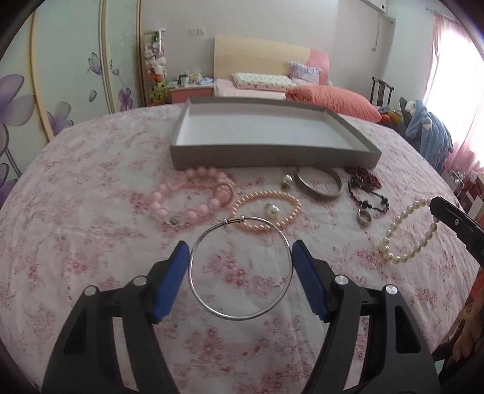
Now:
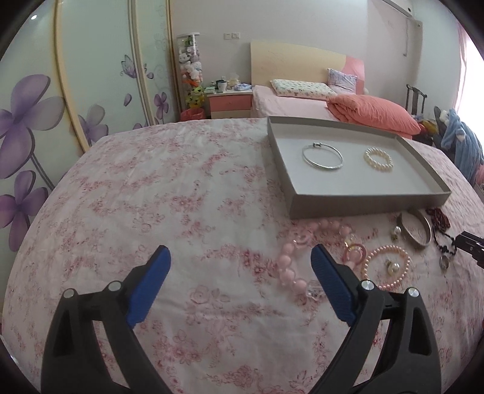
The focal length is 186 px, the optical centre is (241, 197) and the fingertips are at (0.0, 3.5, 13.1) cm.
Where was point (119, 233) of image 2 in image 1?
[61, 191]
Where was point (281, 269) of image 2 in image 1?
[153, 203]
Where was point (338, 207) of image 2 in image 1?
[218, 157]
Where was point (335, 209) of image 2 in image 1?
[216, 159]
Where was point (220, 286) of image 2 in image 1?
[110, 216]
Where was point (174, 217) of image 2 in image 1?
[96, 176]
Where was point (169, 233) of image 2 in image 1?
[90, 186]
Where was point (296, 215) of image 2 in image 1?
[178, 166]
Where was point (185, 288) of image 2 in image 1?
[89, 218]
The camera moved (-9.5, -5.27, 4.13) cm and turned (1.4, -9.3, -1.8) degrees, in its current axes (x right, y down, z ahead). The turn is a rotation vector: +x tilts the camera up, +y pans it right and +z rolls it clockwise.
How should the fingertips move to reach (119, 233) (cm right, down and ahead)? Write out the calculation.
In image 1: (61, 191)
Lens distortion: too large to triangulate
Depth by eye: about 17.6 cm
Right of the camera: about -13.8 cm
Down from the camera: about 4.0 cm
Offset = (right, down, depth) - fingertips = (-13.8, 4.0, 17.6) - (0.0, 3.5, 13.1) = (-13.8, 0.5, 4.5) cm
Would the fingertips close on that exact spot? no
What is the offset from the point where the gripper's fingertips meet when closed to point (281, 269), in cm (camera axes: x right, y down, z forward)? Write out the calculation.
In image 1: (153, 203)
Lens distortion: too large to triangulate
Depth by eye: about 14.8 cm
Right of the camera: about 3.4 cm
Down from the camera: about 6.1 cm
Offset = (right, down, depth) - fingertips = (3.4, 6.1, 14.8) - (0.0, 3.5, 13.1) = (3.4, 2.6, 1.7) cm
Would the fingertips close on that exact spot? no
